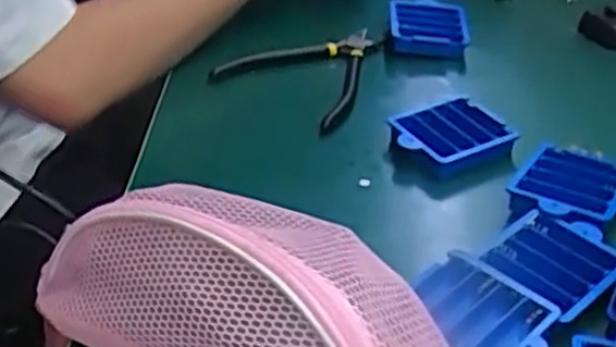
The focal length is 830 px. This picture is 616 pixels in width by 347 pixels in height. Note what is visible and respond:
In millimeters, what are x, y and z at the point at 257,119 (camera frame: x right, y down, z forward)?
(-40, -43, 658)

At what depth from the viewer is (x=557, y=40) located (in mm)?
728

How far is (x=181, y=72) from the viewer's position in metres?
0.66

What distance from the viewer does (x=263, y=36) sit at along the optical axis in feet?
2.37

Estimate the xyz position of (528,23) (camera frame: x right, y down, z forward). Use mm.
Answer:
(202, -138, 768)

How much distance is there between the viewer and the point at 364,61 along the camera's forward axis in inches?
26.11

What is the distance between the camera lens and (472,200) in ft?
1.80

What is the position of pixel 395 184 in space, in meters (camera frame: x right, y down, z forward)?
(0.060, 0.008, 0.573)

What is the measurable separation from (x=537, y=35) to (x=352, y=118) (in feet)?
0.75

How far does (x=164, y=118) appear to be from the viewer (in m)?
0.69

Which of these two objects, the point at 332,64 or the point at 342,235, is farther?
the point at 332,64

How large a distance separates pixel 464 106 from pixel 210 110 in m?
0.20

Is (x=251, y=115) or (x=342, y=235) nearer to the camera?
(x=342, y=235)

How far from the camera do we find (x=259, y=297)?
1.175ft

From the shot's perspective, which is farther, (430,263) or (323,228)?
(430,263)

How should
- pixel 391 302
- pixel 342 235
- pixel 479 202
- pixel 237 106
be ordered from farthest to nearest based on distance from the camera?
pixel 237 106, pixel 479 202, pixel 342 235, pixel 391 302

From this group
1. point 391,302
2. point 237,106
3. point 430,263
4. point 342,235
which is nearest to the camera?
point 391,302

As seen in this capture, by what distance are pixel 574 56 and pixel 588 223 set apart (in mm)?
259

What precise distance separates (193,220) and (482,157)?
0.25 meters

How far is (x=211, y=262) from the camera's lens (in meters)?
0.38

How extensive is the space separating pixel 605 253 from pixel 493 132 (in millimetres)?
135

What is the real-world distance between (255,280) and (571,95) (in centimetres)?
42.7

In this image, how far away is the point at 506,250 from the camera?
1.558 ft
